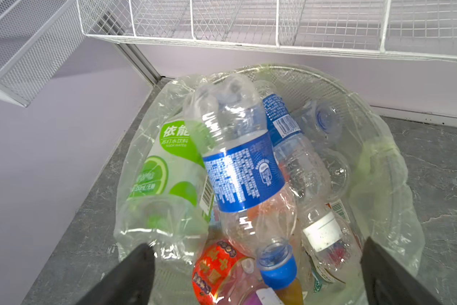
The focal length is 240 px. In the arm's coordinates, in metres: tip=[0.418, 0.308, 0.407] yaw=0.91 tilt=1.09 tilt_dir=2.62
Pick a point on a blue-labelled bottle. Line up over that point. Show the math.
Blue-labelled bottle: pixel (241, 172)
Spot straight below the gripper: (293, 277)
Error right in the picture ≈ -0.027 m
Error up in the picture ≈ 0.061 m
Picture right, in the arm's axes = (cos(yaw), sin(yaw)) = (cos(0.91), sin(0.91)) = (0.614, 0.790)
Picture up, in the arm's axes = (-sin(yaw), cos(yaw)) = (-0.790, 0.614)
Move = error right × picture right + error up × picture up = -0.027 × (0.614, 0.790) + 0.061 × (-0.790, 0.614) = (-0.065, 0.016) m
New position = tip + move = (0.418, 0.308) + (-0.065, 0.016) = (0.353, 0.324) m
Length of the move = √((-0.065)² + 0.016²) = 0.067 m
Lined up before the move (within 0.02 m)? 0.067 ≥ 0.02, so no
